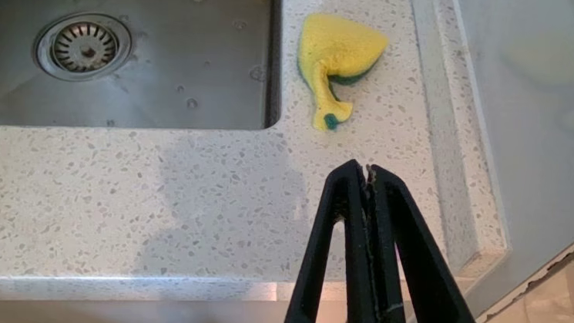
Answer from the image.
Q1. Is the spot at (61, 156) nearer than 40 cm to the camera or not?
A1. Yes.

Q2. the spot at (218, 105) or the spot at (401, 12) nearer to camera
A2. spot at (401, 12)

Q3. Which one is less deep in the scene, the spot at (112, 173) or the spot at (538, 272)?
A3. spot at (538, 272)

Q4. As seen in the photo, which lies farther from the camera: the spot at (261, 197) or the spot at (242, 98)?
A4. spot at (242, 98)

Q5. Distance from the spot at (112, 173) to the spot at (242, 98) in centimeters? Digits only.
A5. 31.3

